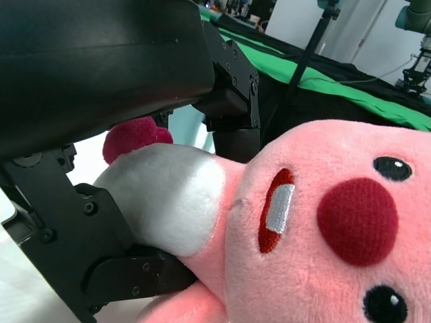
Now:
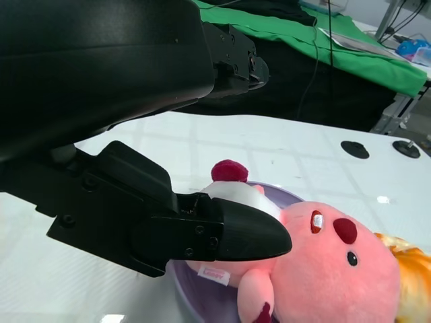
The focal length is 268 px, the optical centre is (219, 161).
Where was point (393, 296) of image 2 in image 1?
out of view
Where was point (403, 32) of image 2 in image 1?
out of view
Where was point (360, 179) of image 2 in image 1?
out of view
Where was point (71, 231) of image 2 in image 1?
on the gripper
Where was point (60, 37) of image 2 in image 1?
on the gripper
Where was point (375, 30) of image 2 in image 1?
out of view
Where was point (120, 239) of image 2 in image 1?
on the gripper
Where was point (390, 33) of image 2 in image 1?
out of view
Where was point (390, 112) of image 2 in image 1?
out of view
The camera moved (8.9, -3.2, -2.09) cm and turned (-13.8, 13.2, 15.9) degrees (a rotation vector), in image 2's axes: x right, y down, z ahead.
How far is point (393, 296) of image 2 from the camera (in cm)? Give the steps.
Match in image 1: out of view, so can't triangulate
Depth by eye ≈ 19.3 cm
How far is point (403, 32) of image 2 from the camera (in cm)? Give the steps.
Match in image 1: out of view, so can't triangulate
Depth by eye ≈ 135.5 cm
